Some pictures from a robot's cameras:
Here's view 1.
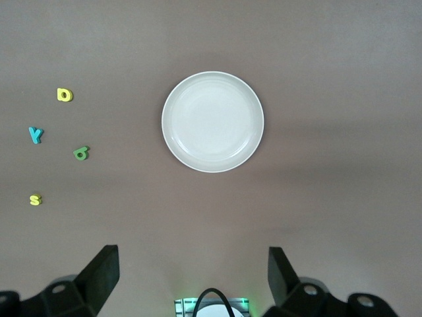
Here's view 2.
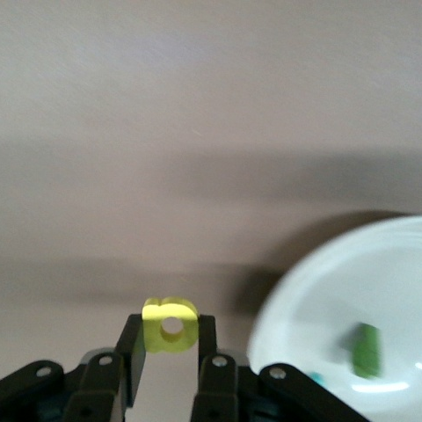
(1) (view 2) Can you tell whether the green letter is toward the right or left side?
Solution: Right.
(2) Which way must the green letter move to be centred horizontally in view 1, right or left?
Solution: Right.
